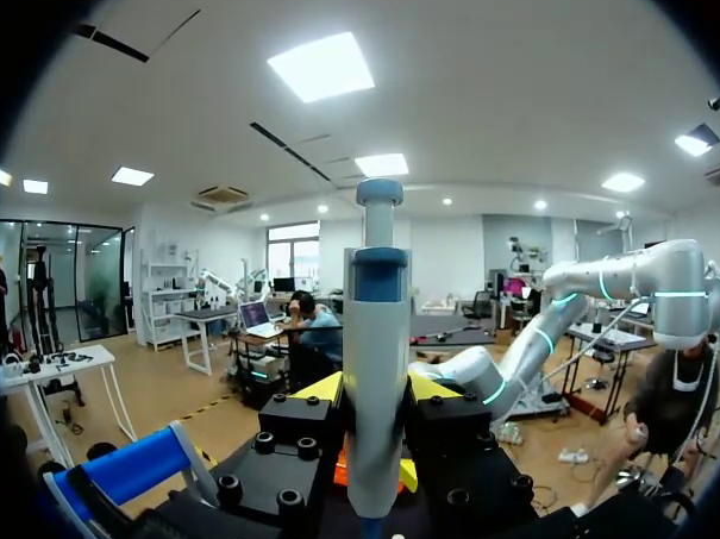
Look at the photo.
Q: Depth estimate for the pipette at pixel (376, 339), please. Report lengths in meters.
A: It's roughly 0.08 m from the lens.
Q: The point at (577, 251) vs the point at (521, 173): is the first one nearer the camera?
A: No.
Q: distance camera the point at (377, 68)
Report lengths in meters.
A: The point at (377, 68) sits about 1.35 m away.
